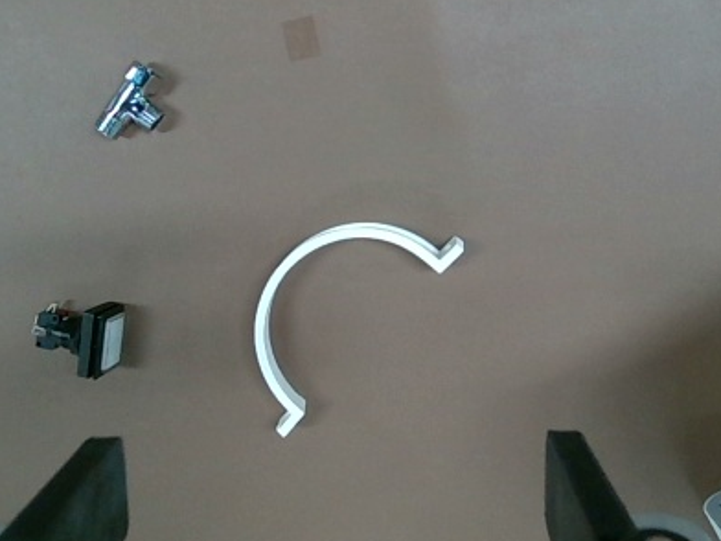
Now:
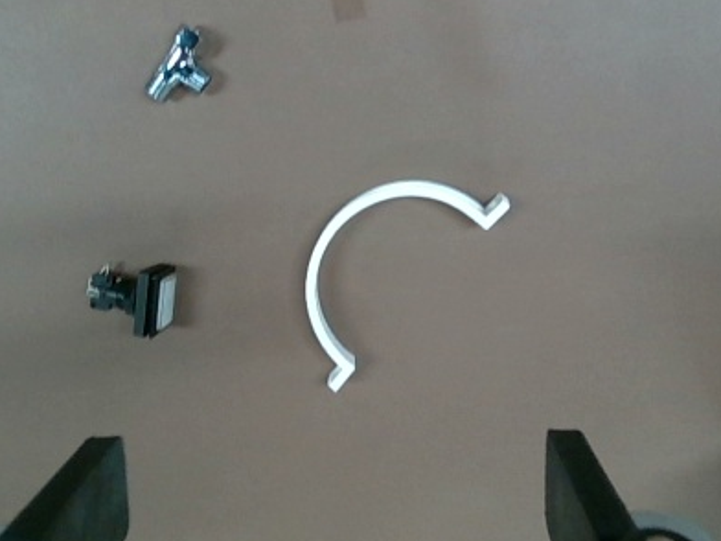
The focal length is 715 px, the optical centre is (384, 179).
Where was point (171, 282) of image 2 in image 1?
[119, 322]
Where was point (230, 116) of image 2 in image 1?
[182, 154]
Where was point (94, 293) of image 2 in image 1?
[40, 331]
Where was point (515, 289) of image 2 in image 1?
[471, 335]
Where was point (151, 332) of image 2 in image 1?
[96, 373]
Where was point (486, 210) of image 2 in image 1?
[440, 253]
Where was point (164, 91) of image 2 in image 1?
[115, 128]
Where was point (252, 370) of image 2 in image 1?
[200, 414]
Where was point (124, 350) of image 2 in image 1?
[68, 391]
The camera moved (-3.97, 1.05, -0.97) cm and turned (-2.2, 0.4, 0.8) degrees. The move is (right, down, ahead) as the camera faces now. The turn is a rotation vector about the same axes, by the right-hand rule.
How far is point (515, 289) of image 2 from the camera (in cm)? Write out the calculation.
In image 1: (471, 335)
Lens distortion: small
With the camera's turn undone = (471, 335) rotated by (2.2, -0.4, -0.8) degrees = (467, 305)
Shift in x = 467 - 515 = -48 px
Pixels from centre = 467 - 384 = 83 px
Depth = (focal length * move right - pixels from centre * move ahead) / shift = (715 * (-3.97) - 83 * (-0.97)) / (-48) = (-2838.55 - (-80.51)) / (-48) = -2758.04 / (-48) = 57.5 cm
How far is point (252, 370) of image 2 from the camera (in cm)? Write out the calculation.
In image 1: (200, 414)
Lens distortion: small
With the camera's turn undone = (200, 414) rotated by (2.2, -0.4, -0.8) degrees = (200, 387)
Shift in x = 200 - 252 = -52 px
Pixels from centre = 200 - 384 = -184 px
Depth = (focal length * move right - pixels from centre * move ahead) / shift = (715 * (-3.97) - (-184) * (-0.97)) / (-52) = (-2838.55 - 178.48) / (-52) = -3017.03 / (-52) = 58.0 cm
